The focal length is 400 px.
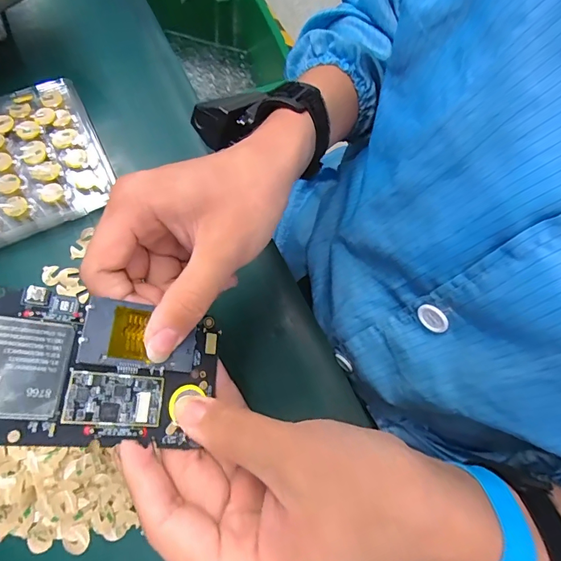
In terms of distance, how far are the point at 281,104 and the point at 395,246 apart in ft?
0.399

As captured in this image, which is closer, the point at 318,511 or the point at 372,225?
the point at 318,511

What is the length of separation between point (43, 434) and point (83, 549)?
0.551ft

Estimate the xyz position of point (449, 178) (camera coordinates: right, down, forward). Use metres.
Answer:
(0.094, -0.059, 0.229)

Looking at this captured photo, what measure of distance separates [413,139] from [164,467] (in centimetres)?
22.6

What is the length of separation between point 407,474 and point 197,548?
93 millimetres

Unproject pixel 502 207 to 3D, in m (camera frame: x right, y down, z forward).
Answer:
(0.108, -0.037, 0.204)

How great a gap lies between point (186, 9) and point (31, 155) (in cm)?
56.7

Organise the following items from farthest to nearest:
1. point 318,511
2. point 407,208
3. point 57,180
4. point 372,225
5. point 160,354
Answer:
point 57,180
point 372,225
point 407,208
point 160,354
point 318,511

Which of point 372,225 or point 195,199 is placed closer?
point 195,199

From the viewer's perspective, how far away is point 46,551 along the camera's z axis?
293mm

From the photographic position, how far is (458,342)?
0.265 meters

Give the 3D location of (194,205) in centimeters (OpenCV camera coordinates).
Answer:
(-4.5, -4.0, 20.6)

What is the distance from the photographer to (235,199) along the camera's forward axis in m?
0.213

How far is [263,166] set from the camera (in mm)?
224

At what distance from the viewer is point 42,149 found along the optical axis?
1.131 feet

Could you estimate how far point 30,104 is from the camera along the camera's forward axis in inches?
14.11

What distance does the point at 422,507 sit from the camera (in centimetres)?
18.9

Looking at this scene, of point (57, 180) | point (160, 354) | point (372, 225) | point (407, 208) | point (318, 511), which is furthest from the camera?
point (57, 180)

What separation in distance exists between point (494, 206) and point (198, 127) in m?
0.196

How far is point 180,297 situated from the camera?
0.202 m

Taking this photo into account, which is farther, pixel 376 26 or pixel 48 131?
pixel 48 131

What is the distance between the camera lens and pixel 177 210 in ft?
0.666
